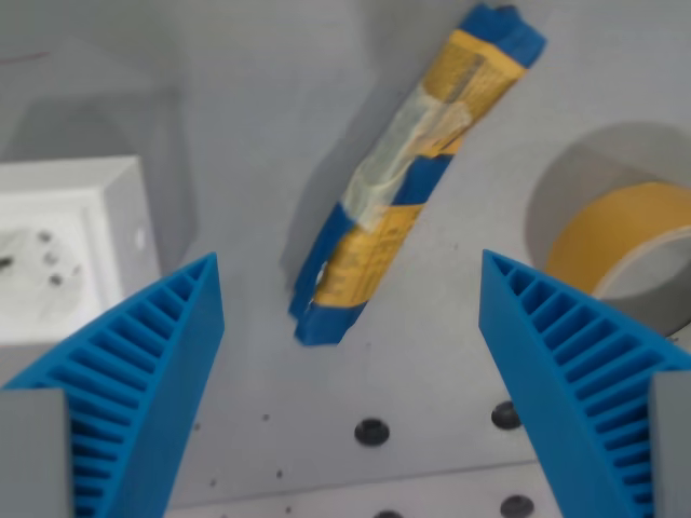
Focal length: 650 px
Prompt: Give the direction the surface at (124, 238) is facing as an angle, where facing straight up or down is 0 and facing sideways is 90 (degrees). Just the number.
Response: 88

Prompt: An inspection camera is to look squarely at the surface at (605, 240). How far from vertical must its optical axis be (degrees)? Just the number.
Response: 90

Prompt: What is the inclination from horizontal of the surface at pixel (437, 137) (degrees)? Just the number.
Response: 44

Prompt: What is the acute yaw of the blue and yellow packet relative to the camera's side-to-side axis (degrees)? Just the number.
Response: 61

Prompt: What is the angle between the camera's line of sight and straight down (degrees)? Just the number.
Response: 23

